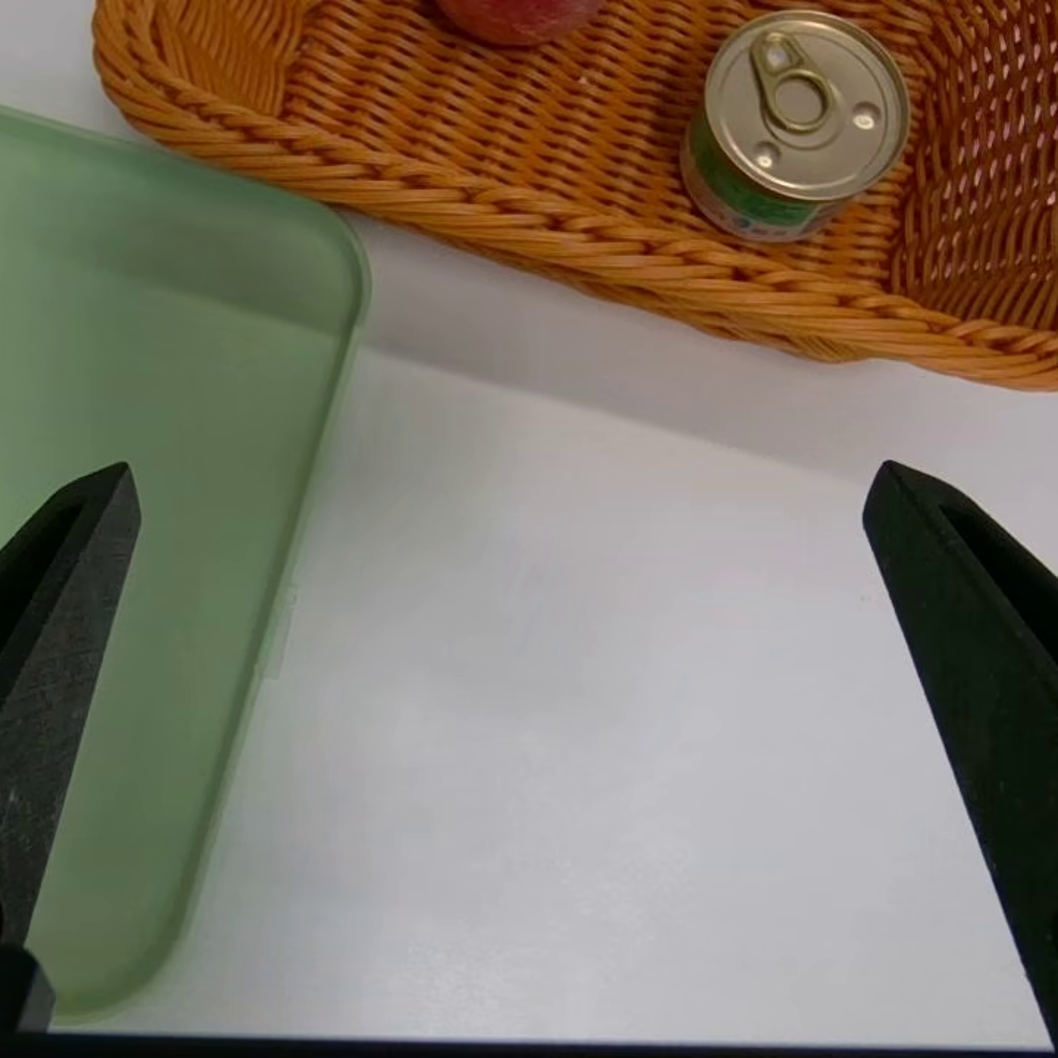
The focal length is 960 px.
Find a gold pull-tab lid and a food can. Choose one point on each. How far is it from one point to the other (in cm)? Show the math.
Gold pull-tab lid: at (778, 53), depth: about 30.4 cm
Food can: at (803, 115), depth: about 30.4 cm
Gap in the image plane: about 2.2 cm
Depth gap = 30.4 - 30.4 = 0.0 cm
Distance = sqrt(gap in the image plane^2 + depth gap^2) = sqrt(2.2^2 + 0.0^2) = 2.2 cm
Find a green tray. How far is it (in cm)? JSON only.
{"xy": [72, 310], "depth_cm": 31.8}
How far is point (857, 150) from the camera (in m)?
0.300
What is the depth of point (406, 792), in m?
0.304
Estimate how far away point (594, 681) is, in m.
0.317
